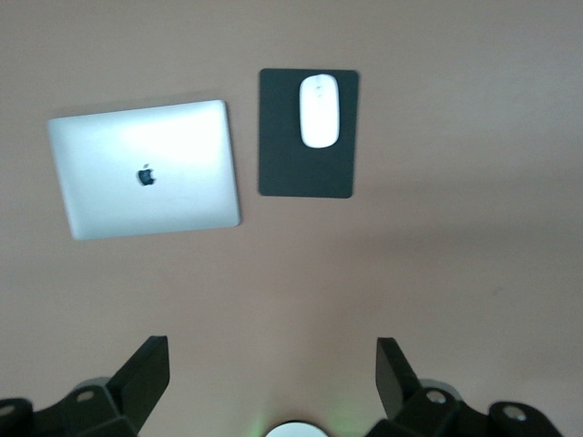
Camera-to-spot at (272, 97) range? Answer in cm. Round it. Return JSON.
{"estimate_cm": 58}
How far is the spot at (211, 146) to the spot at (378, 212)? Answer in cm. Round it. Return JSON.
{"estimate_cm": 31}
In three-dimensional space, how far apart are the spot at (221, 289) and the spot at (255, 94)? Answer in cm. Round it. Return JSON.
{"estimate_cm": 35}
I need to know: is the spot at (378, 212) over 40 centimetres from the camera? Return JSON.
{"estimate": true}
